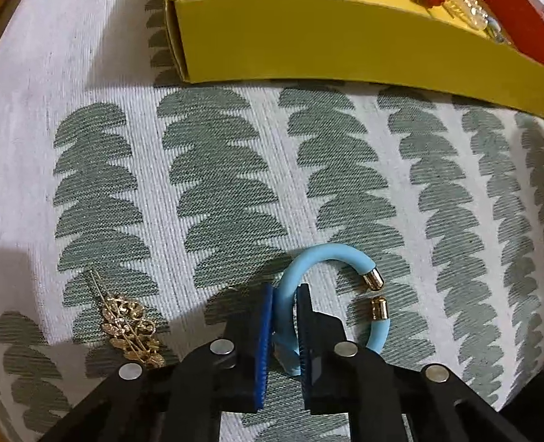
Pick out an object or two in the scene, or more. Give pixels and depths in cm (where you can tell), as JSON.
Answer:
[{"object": "leaf-patterned cloth", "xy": [232, 174], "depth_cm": 13.9}, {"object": "gold brooch", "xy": [131, 327], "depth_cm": 11.2}, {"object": "yellow box", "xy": [327, 55], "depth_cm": 12.7}, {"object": "blue bangle", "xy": [327, 270]}]

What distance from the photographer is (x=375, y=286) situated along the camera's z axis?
13.9 centimetres

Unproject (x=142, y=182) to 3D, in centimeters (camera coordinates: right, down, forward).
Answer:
(-6.1, -1.8, 12.9)

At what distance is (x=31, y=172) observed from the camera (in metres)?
0.121

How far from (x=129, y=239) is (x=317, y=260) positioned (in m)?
0.086

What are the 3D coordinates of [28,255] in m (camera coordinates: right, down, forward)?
(-0.123, 0.018, 0.111)

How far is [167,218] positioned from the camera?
129mm

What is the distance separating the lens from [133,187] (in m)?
0.128

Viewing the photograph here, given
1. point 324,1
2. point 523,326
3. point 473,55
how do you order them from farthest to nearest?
point 523,326 > point 473,55 > point 324,1

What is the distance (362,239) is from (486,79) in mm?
138

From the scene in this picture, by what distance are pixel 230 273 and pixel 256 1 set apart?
116mm

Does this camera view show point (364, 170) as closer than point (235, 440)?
No

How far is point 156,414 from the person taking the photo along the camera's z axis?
0.062 metres

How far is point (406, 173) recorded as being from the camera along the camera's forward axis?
15.9 centimetres

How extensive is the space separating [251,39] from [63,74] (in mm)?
118

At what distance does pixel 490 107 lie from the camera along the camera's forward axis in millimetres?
172

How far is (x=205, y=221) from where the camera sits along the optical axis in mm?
133

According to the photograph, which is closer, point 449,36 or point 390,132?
point 449,36
